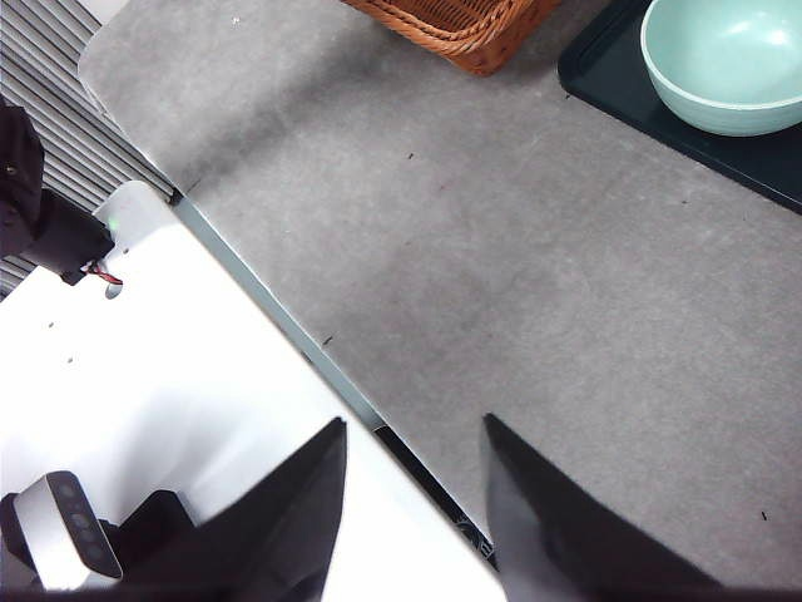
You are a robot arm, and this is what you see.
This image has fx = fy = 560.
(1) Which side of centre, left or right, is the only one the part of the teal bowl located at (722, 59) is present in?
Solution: Right.
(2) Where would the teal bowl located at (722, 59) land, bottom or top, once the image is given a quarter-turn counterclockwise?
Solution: Top.
